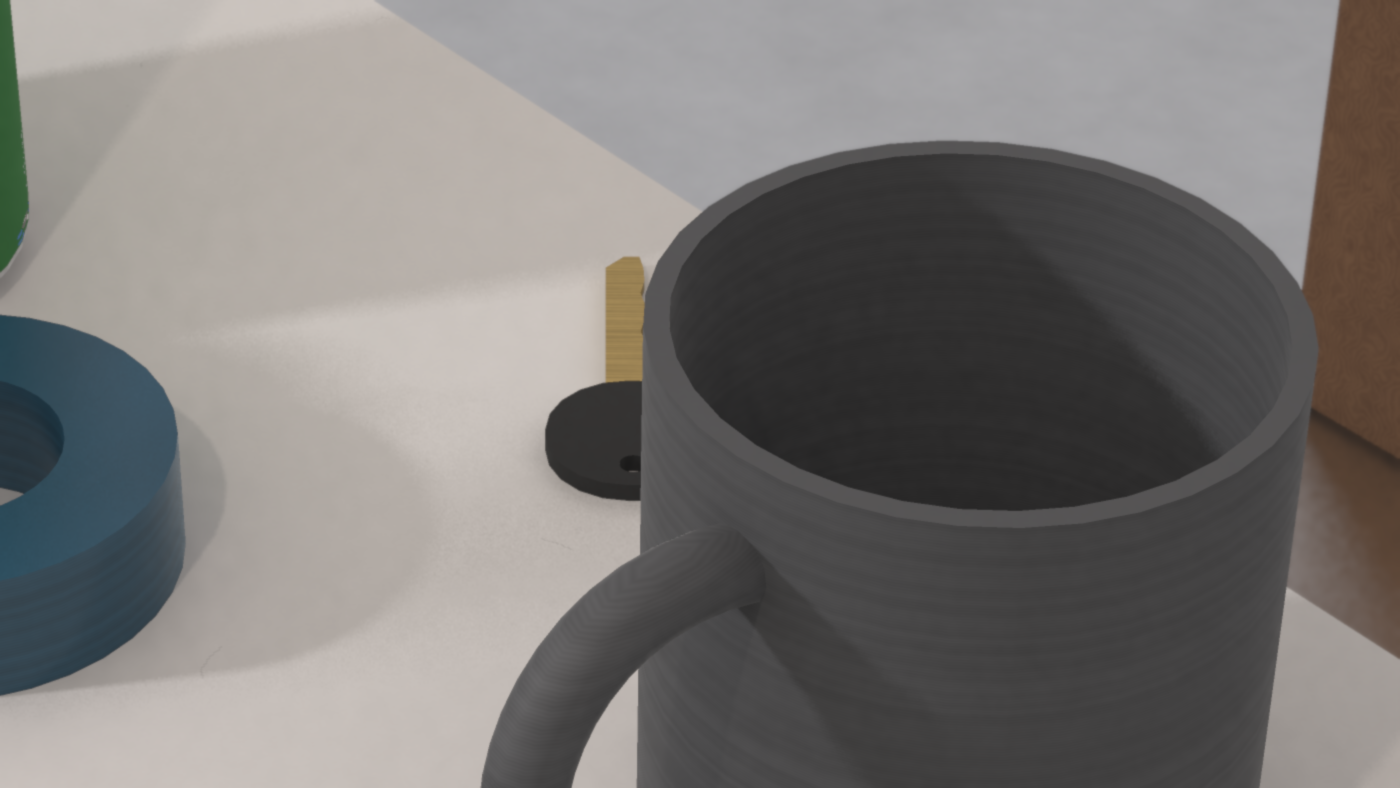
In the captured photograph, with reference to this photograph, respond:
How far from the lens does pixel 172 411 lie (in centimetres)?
55.0

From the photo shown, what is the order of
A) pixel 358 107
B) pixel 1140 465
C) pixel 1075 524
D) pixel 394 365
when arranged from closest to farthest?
pixel 1075 524 → pixel 1140 465 → pixel 394 365 → pixel 358 107

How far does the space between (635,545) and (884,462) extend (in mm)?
51

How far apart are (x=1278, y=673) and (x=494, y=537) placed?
0.110m

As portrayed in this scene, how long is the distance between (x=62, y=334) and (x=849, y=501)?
0.545 ft

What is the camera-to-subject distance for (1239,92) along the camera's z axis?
7.843ft

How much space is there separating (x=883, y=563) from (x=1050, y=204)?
0.075 m

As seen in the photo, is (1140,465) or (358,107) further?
(358,107)

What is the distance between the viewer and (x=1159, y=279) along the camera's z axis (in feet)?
1.621

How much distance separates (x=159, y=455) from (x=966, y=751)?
0.139m

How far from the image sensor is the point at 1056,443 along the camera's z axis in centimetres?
51.7

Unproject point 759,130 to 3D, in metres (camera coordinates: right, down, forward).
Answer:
(0.035, -0.154, 2.346)

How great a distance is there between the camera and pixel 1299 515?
80.99 inches

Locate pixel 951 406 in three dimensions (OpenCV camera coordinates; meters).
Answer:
(0.032, 0.002, 0.517)

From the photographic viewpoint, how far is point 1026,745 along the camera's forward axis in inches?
17.82

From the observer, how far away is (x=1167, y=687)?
45.5 cm

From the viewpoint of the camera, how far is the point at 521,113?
649 mm

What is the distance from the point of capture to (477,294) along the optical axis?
607 mm

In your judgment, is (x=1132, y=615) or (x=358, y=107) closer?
(x=1132, y=615)

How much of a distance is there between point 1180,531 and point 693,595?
0.054 m

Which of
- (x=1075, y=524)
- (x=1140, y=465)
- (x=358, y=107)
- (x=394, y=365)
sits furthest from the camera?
(x=358, y=107)

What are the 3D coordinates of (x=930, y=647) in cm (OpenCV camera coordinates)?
(2.5, 2.8, 44.5)
